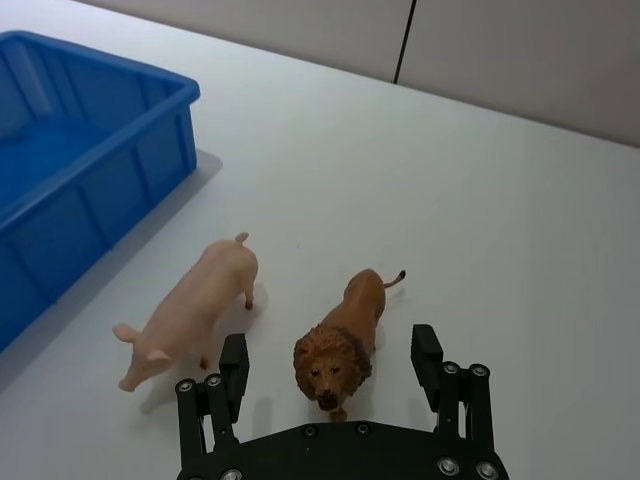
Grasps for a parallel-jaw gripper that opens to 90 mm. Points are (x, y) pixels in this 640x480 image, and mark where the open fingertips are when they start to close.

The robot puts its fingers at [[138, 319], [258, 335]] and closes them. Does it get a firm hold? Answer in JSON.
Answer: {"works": true}

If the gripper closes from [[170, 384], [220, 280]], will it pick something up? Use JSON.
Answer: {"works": false, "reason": "too_narrow"}

